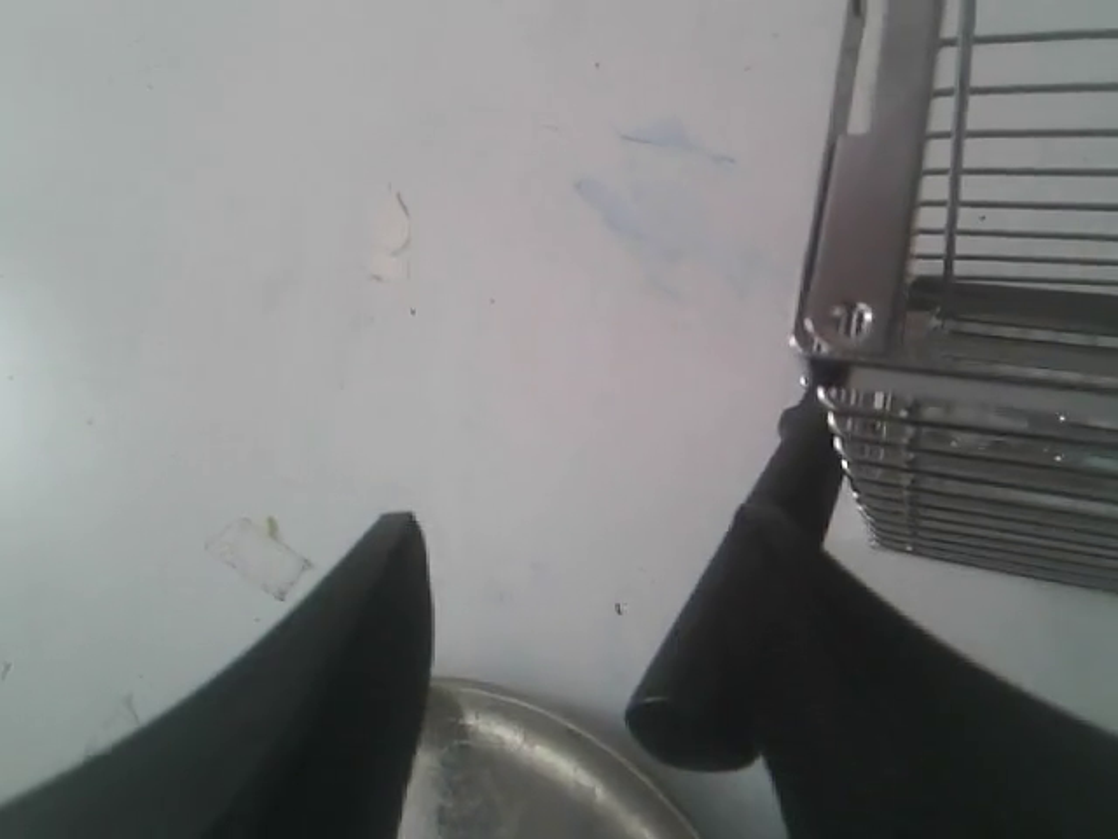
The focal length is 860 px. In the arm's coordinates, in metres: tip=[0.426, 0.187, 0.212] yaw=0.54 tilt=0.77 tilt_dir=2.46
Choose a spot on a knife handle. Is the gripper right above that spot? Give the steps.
Knife handle: at (734, 631)
Where the gripper would land: (737, 676)
Error right in the image ≈ 0.025 m
Error up in the image ≈ -0.002 m
Image right, in the arm's axes = (cos(yaw), sin(yaw)) = (cos(0.54), sin(0.54)) = (0.858, 0.514)
Image up, in the arm's axes = (-sin(yaw), cos(yaw)) = (-0.514, 0.858)
Move = error right * image right + error up * image up = 0.025 * (0.858, 0.514) + (-0.002) * (-0.514, 0.858) = (0.022, 0.011) m
New position = tip + move = (0.426, 0.187) + (0.022, 0.011) = (0.448, 0.198) m
Distance to move = sqrt(0.022^2 + 0.011^2) = 0.025 m
Lined up (within 0.02 m)? 0.025 >= 0.02, so no
